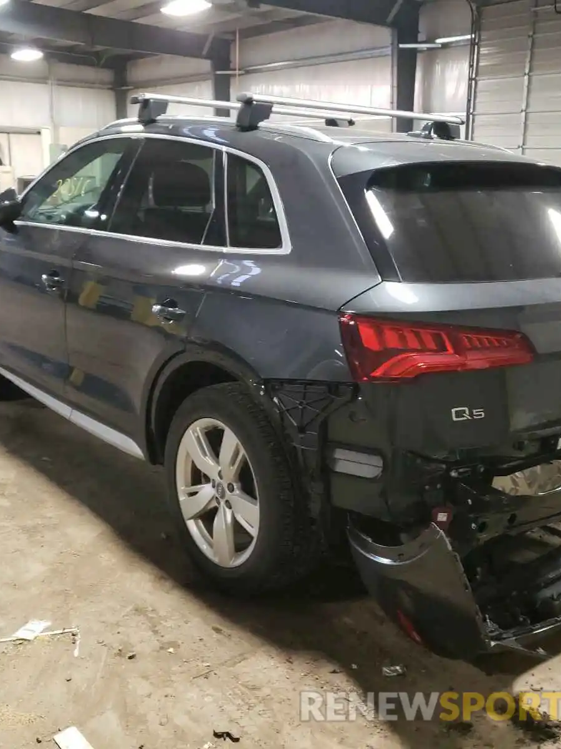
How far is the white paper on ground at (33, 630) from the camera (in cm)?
248.3
